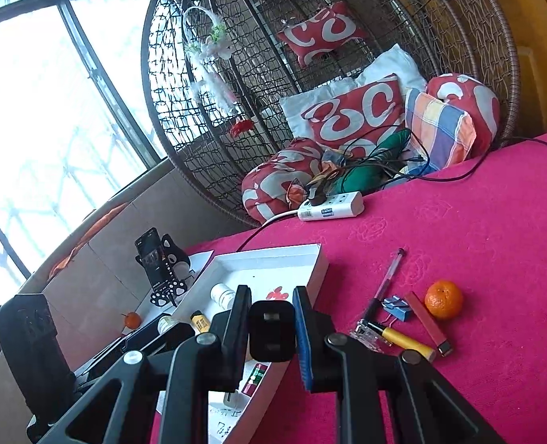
> Answer this for the image: the yellow tube located at x=405, y=341 closer to the camera than the blue clip located at x=396, y=307?
(A) No
(B) Yes
B
> Distance from camera: which is greater, the pen located at x=387, y=277 or the orange located at x=444, y=299?
(A) the pen
(B) the orange
A
> How far away does the spot at pixel x=461, y=261 sit from the point where this was shot?
(A) 10.9 centimeters
(B) 22.0 centimeters
B
